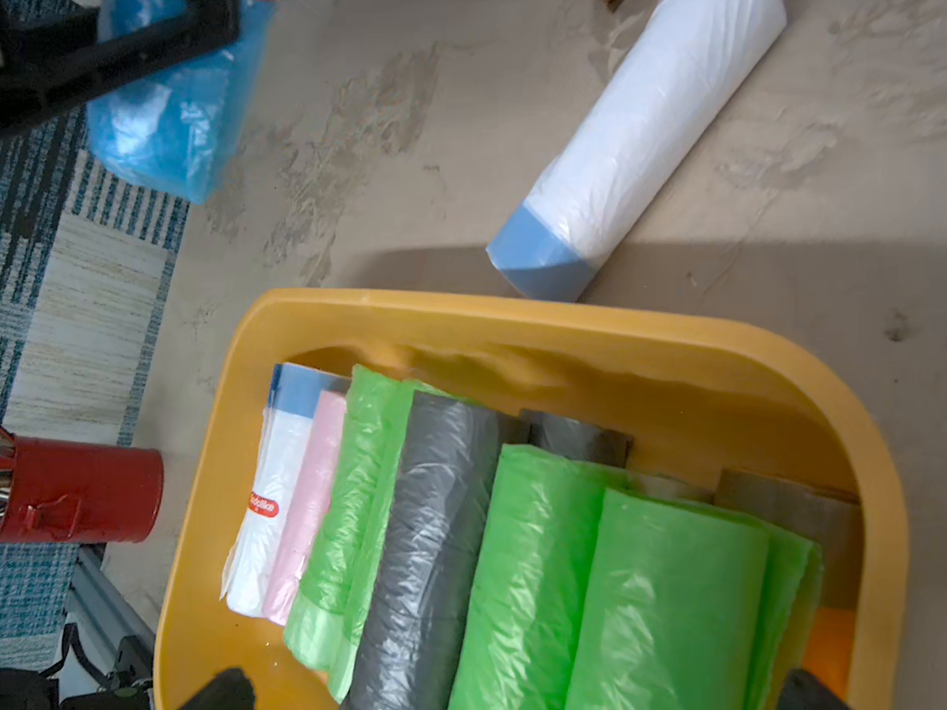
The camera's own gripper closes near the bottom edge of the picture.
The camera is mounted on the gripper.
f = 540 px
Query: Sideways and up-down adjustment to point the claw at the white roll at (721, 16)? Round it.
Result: Right: 8 cm, up: 12 cm
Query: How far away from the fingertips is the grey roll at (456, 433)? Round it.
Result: Approx. 10 cm
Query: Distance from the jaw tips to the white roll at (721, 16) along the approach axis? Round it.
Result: Approx. 19 cm
